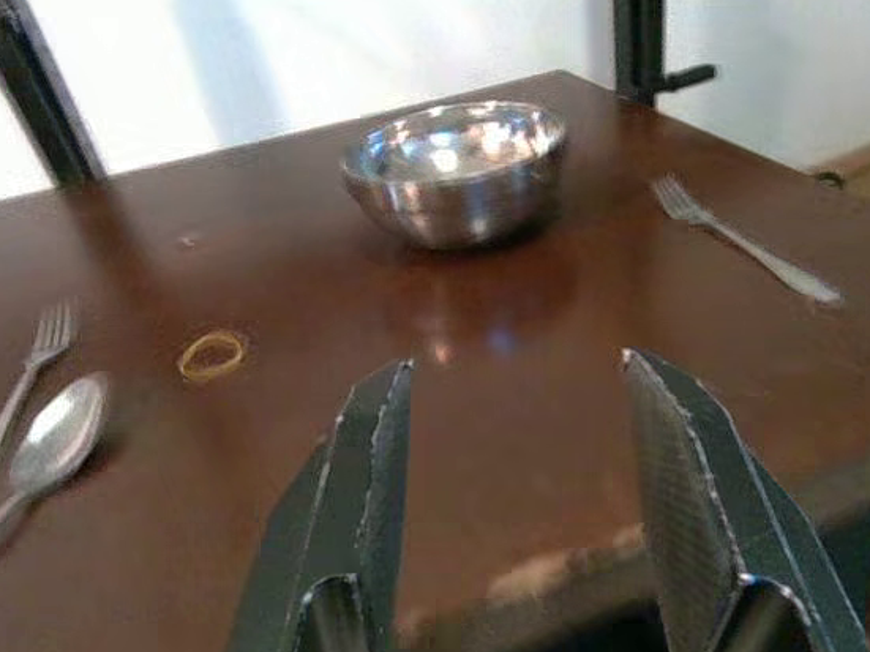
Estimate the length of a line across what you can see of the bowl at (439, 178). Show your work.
Real size ≈ 13.4 cm
Endpoints: (347, 189), (559, 164)
Size in pixels = sqrt((559 - 347)^2 + (189 - 164)^2) = 213 px
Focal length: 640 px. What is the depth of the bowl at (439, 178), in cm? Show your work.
Depth = focal length * real size / size in pixels = 640 * 13.4 / 213 = 40.3 cm
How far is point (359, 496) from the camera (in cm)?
7.4
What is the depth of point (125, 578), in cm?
24.5
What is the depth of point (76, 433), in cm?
30.2
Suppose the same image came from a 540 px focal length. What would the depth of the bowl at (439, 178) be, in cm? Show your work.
Depth = focal length * real size / size in pixels = 540 * 13.4 / 213 = 34.0 cm
